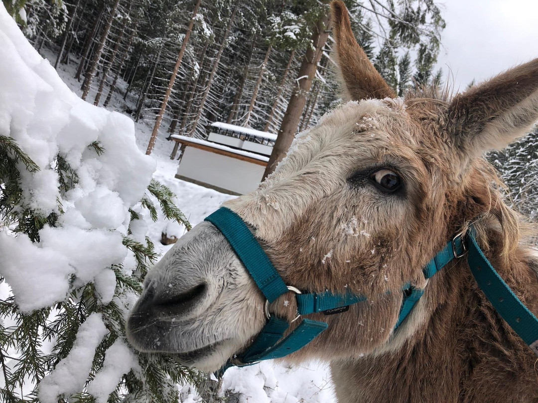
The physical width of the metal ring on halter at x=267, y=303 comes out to 5 centimeters.
